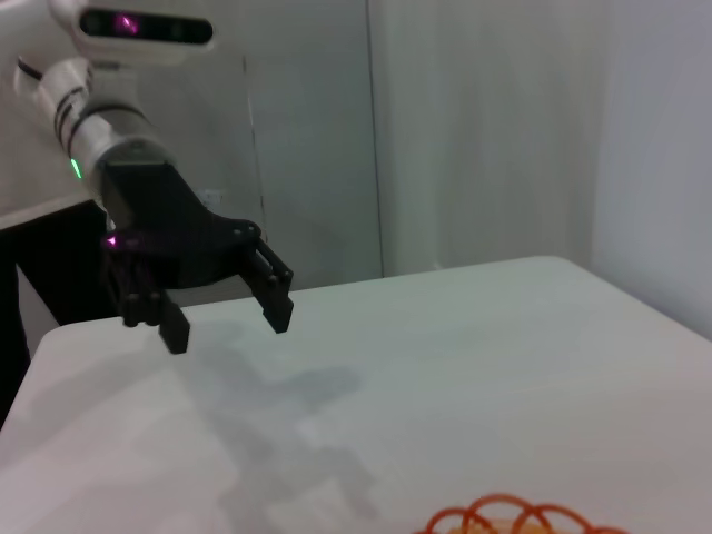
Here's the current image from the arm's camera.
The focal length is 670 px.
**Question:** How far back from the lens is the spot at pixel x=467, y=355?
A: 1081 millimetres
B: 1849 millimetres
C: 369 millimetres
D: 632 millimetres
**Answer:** D: 632 millimetres

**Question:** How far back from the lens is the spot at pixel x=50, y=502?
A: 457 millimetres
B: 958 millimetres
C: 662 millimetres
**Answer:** A: 457 millimetres

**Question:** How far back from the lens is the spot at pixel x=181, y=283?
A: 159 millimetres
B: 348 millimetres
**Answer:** B: 348 millimetres

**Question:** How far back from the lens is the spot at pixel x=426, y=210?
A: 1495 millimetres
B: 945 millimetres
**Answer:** A: 1495 millimetres

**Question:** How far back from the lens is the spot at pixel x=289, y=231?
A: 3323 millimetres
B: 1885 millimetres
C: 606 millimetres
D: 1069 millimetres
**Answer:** B: 1885 millimetres

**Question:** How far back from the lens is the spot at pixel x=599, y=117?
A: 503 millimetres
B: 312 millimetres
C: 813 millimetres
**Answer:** C: 813 millimetres

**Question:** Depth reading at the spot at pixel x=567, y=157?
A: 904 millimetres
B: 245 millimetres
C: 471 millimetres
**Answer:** A: 904 millimetres

